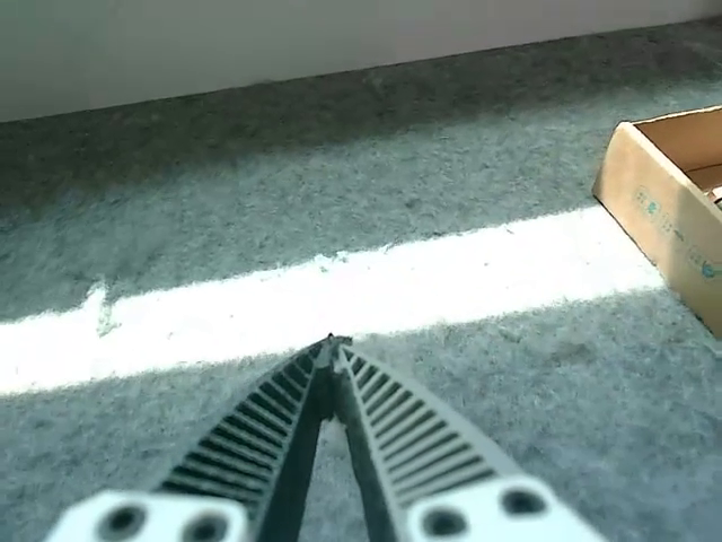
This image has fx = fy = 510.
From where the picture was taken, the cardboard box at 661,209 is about 26 centimetres away.
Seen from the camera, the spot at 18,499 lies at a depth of 21 centimetres.
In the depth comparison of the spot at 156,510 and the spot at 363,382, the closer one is the spot at 156,510.
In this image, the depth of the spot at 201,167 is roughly 35 centimetres.
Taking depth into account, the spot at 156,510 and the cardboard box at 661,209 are 27 centimetres apart.
